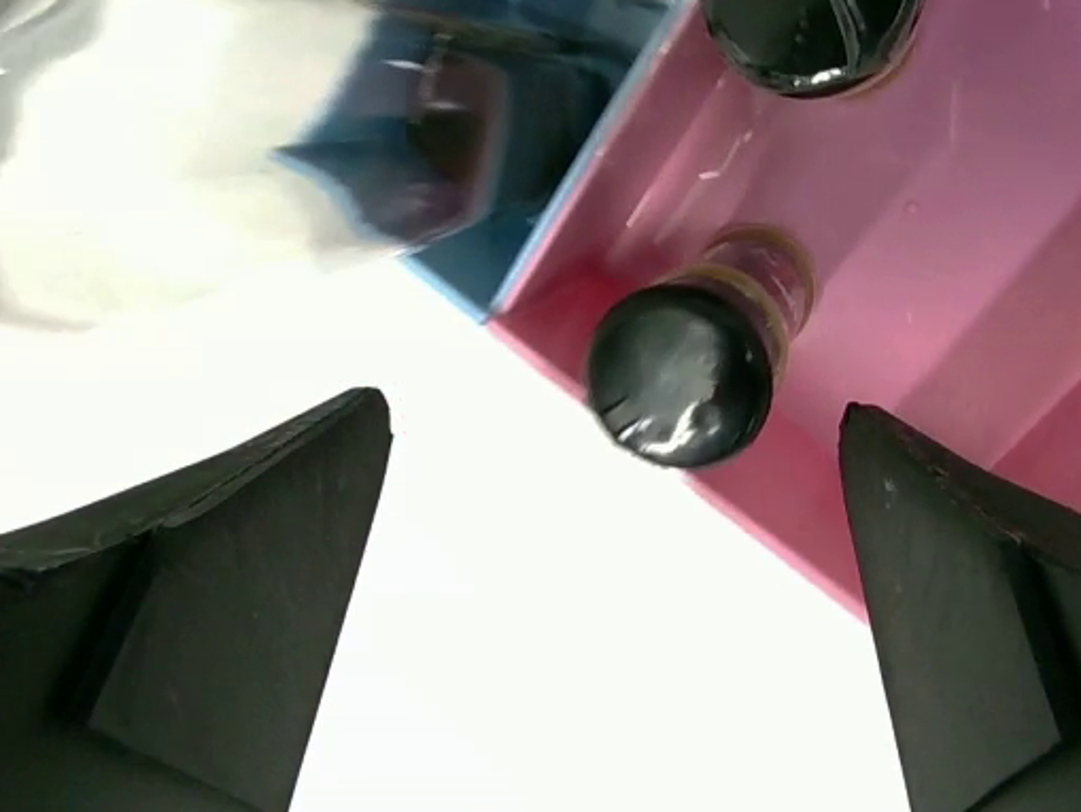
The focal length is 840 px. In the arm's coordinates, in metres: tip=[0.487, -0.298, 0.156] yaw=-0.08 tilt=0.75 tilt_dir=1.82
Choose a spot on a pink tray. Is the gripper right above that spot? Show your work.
Pink tray: at (1069, 228)
Spot straight below the gripper: (652, 377)
Error right in the picture ≈ 0.096 m
Error up in the picture ≈ 0.027 m
Picture right, in the arm's axes = (cos(yaw), sin(yaw)) = (cos(-0.08), sin(-0.08)) = (0.997, -0.080)
Picture up, in the arm's axes = (-sin(yaw), cos(yaw)) = (0.080, 0.997)
Move = error right × picture right + error up × picture up = 0.096 × (0.997, -0.080) + 0.027 × (0.080, 0.997) = (0.098, 0.019) m
Goal = tip + move = (0.487, -0.298) + (0.098, 0.019) = (0.585, -0.279) m
Distance to move = √(0.098² + 0.019²) = 0.100 m
Lined up (within 0.02 m)? 0.100 ≥ 0.02, so no
